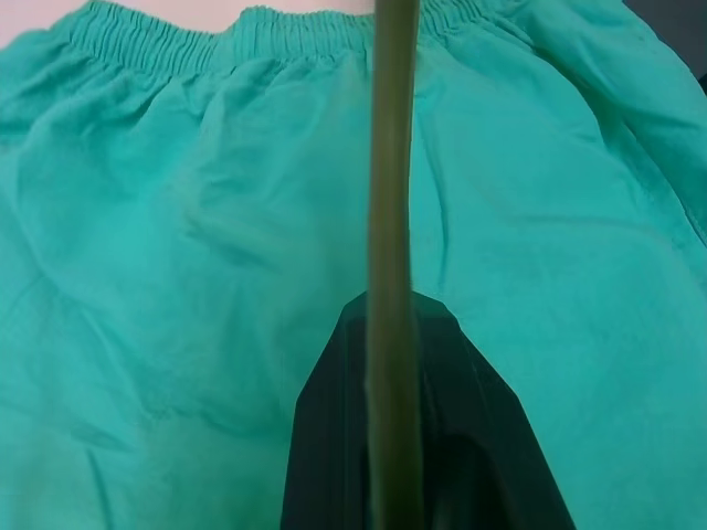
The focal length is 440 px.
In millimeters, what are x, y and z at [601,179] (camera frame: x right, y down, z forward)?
(88, -31, 154)

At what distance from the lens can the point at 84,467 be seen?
12.9 cm

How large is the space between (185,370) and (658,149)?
18.2 cm

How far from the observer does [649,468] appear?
111 millimetres

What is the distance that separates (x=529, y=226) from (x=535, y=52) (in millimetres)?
93

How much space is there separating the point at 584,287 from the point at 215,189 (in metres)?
0.12

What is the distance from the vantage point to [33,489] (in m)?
0.13

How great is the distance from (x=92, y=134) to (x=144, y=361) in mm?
107

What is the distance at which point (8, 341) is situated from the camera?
0.499 feet

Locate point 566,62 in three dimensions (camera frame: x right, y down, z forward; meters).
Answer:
(0.084, -0.081, 0.171)

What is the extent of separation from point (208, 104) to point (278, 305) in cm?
9.9

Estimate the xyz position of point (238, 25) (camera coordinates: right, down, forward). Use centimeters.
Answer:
(-5.1, -10.6, 19.0)

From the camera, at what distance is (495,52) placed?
17.8 cm

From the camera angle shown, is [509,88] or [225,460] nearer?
[225,460]

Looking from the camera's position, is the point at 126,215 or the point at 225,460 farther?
the point at 126,215

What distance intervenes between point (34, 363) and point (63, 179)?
7.2 centimetres

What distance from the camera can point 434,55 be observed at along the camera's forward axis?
0.514 feet

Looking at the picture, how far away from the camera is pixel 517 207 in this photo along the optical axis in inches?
5.32

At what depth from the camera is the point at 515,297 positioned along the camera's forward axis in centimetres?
12.7

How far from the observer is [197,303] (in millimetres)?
141

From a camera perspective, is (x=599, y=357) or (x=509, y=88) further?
(x=509, y=88)
